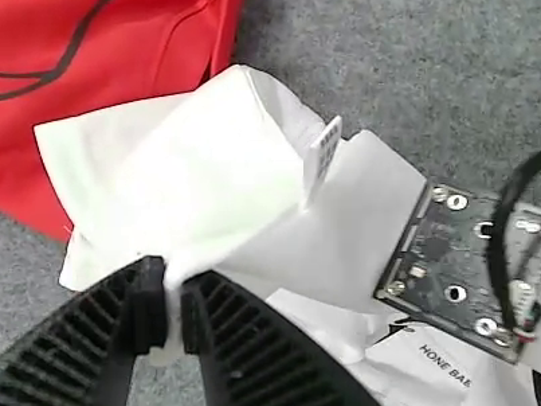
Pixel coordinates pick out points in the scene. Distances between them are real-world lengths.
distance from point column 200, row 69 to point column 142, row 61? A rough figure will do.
1in
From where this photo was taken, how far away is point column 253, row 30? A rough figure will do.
12in
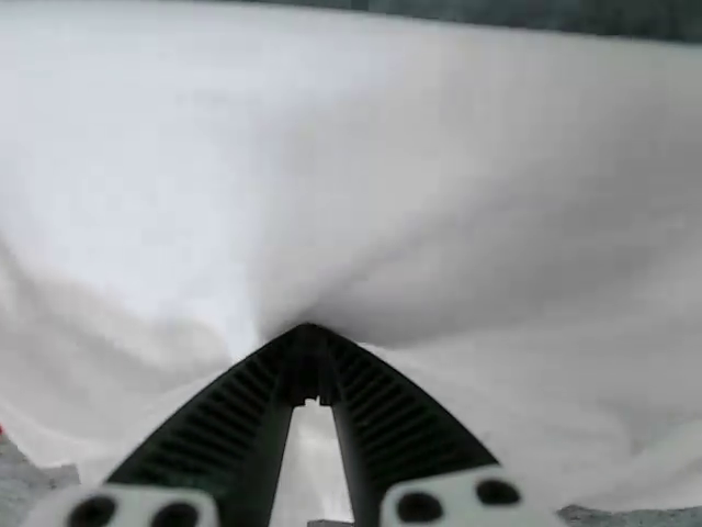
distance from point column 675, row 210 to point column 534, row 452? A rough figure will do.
3in
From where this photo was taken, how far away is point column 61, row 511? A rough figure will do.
3in
